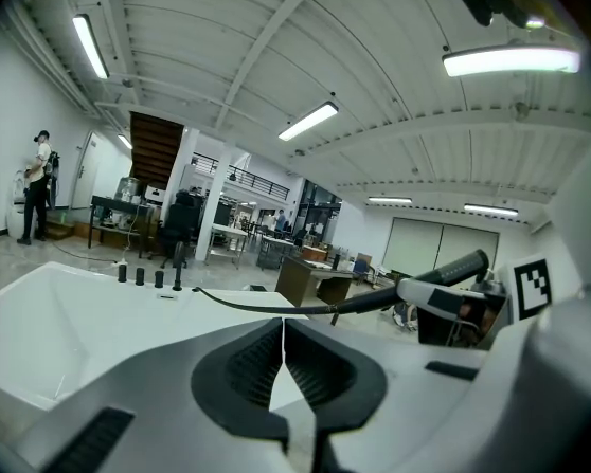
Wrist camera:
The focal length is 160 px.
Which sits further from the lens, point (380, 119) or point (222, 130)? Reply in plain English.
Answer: Point (222, 130) is deeper.
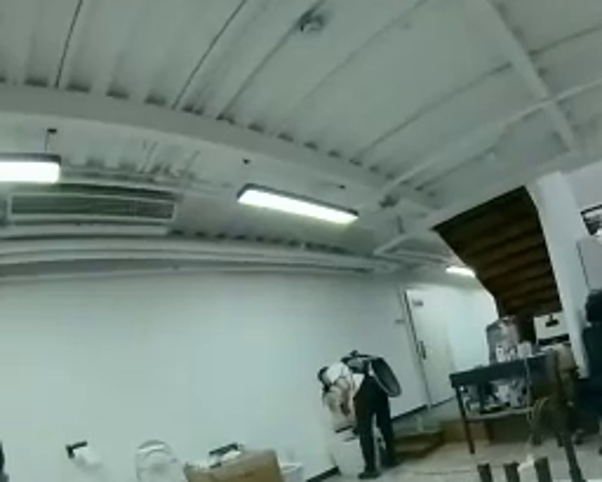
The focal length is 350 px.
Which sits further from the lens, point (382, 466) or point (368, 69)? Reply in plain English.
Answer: Point (382, 466) is deeper.
